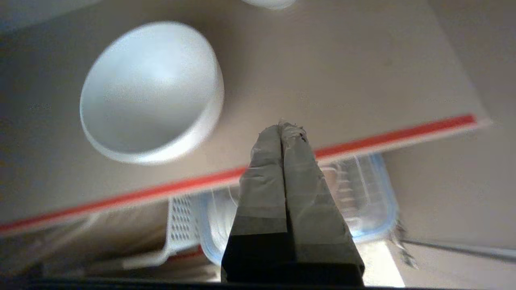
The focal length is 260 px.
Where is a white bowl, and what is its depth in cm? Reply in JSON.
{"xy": [153, 94], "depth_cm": 26.5}
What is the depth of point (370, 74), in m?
0.246
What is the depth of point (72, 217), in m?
0.265
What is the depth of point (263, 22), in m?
0.286
